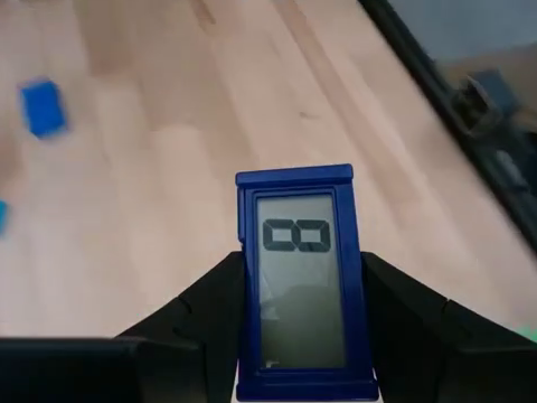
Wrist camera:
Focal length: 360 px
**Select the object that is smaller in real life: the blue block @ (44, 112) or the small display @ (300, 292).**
The small display.

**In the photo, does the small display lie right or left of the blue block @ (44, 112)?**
Right.

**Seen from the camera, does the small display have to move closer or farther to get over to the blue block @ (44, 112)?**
Farther.

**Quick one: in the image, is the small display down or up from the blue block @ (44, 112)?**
Down.

